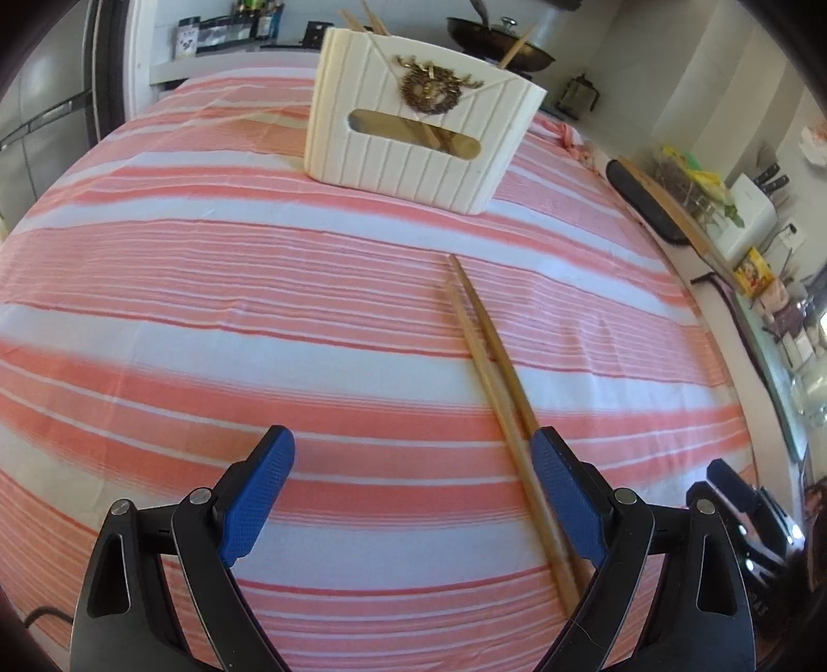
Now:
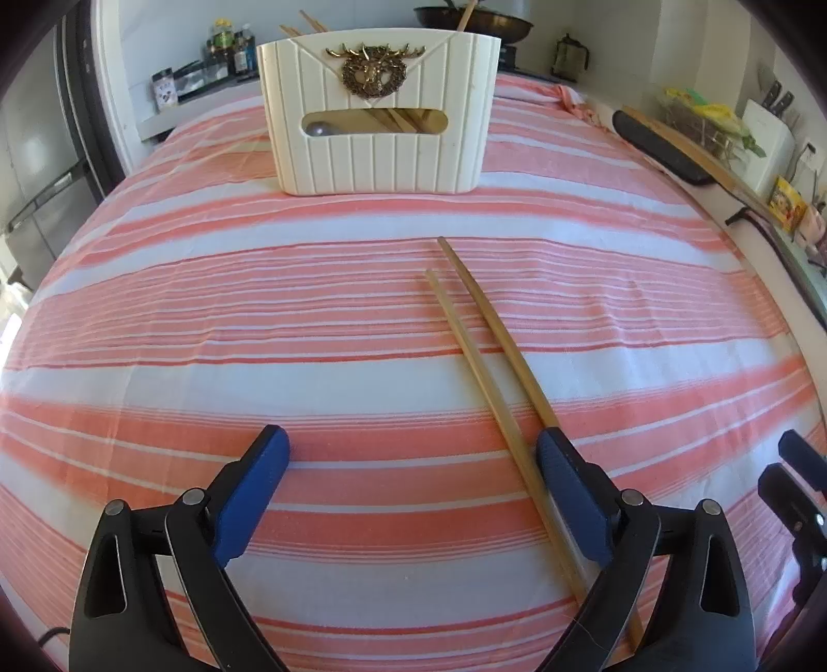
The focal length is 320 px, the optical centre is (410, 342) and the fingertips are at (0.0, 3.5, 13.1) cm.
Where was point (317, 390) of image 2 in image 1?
[345, 373]
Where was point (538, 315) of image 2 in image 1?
[527, 336]
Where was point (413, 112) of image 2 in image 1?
[447, 133]
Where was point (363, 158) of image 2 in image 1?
[395, 164]
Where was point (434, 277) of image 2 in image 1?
[451, 289]
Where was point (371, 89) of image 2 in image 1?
[424, 105]
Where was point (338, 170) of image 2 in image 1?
[368, 168]
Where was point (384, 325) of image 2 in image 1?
[404, 323]
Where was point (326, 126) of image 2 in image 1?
[356, 121]
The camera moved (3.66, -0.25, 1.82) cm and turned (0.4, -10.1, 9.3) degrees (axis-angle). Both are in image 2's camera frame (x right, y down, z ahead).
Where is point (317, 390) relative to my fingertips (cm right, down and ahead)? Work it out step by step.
Same point in image 1: (345, 373)
Lens distortion: small
Without the rotation = (345, 373) rotated by (-0.4, 10.1, -9.3) degrees = (408, 380)
Parallax in x = 408 − 317 = 91 px
Pixels from centre = 408 − 410 = -2 px
Depth = (focal length × move right − pixels from centre × move ahead) ÷ parallax = (320 × 3.66 − (-2) × 1.82) ÷ 91 = (1171.2 − (-3.64)) ÷ 91 = 1174.84 ÷ 91 = 12.9 cm
Right of the camera ≈ -3.9 cm
Down from the camera ≈ 2.0 cm
From the fingertips = (right, down, depth) − fingertips = (-3.9, 2.0, 12.9) − (0.0, 3.5, 13.1) = (-3.9, -1.5, -0.2) cm
Between the fingers? maybe
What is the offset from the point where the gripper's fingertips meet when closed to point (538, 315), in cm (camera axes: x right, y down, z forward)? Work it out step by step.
Same point in image 1: (527, 336)
Lens distortion: small
Without the rotation = (527, 336) rotated by (-0.4, 10.1, -9.3) degrees = (593, 313)
Parallax in x = 593 − 538 = 55 px
Pixels from centre = 593 − 410 = 183 px
Depth = (focal length × move right − pixels from centre × move ahead) ÷ parallax = (320 × 3.66 − 183 × 1.82) ÷ 55 = (1171.2 − 333.06) ÷ 55 = 838.14 ÷ 55 = 15.2 cm
Right of the camera ≈ 6.5 cm
Down from the camera ≈ -1.4 cm
From the fingertips = (right, down, depth) − fingertips = (6.5, -1.4, 15.2) − (0.0, 3.5, 13.1) = (6.5, -4.9, 2.1) cm
Between the fingers? no
